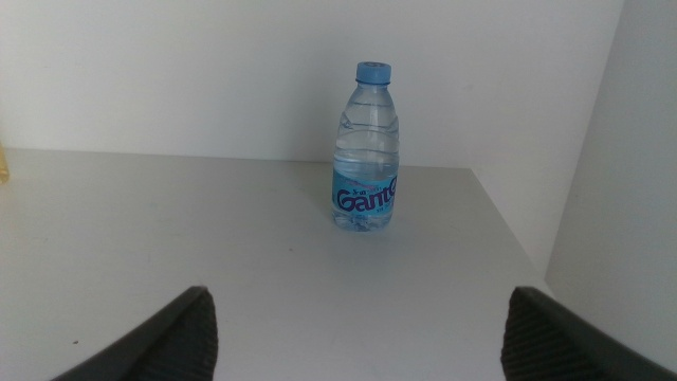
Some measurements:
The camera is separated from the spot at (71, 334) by 13.7 inches.
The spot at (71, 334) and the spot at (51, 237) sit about 5.7 inches from each other.
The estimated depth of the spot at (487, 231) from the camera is 21.1 inches.
